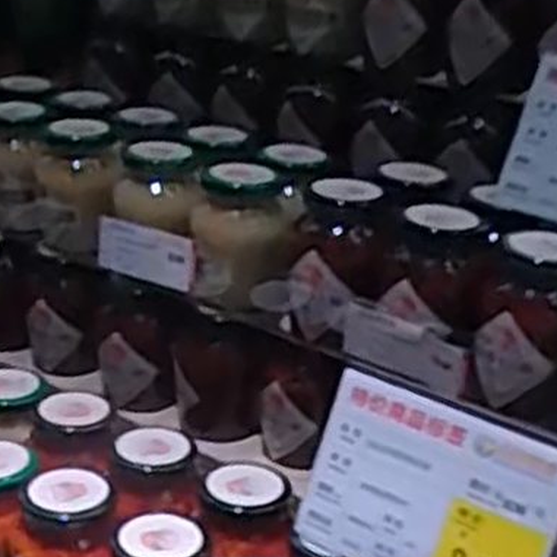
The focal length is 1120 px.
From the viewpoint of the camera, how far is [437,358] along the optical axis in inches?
28.17

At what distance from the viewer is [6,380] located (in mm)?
846

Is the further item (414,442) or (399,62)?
(399,62)

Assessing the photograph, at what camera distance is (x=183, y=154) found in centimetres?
89.3

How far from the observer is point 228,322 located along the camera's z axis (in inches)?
33.12

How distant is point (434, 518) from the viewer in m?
0.60

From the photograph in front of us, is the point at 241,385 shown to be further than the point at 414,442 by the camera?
Yes

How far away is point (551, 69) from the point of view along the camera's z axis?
0.73 m

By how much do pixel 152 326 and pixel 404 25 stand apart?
1.002ft

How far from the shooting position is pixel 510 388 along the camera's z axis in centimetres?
69.8

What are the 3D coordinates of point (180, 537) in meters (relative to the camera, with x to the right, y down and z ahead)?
(-0.057, 0.149, 0.636)

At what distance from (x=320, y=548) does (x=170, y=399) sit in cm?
29.6

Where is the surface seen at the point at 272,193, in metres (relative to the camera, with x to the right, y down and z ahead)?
(-0.004, -0.061, 0.837)

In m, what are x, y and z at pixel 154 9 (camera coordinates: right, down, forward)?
(-0.110, -0.234, 1.026)

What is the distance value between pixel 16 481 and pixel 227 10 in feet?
1.48

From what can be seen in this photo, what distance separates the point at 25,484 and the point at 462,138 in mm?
436

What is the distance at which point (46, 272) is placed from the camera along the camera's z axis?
3.111ft

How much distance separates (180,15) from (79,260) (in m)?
0.24

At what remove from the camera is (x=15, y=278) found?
0.97 m

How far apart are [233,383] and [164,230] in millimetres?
128
